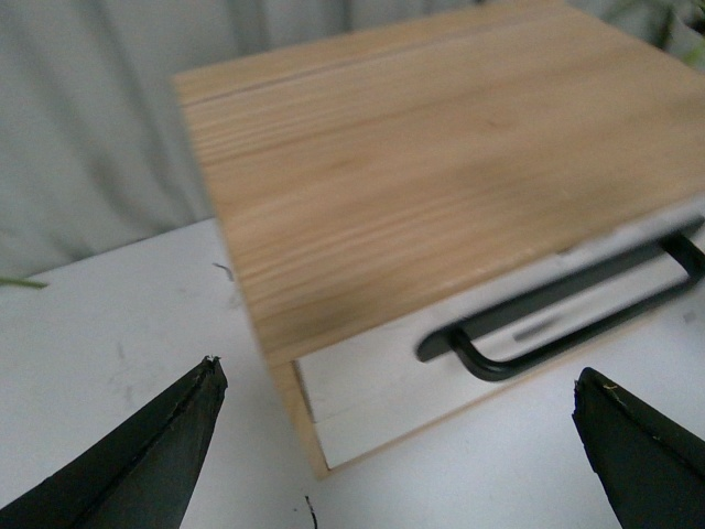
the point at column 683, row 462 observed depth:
7 cm.
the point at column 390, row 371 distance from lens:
25 cm.
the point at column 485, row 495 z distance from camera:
34 cm.
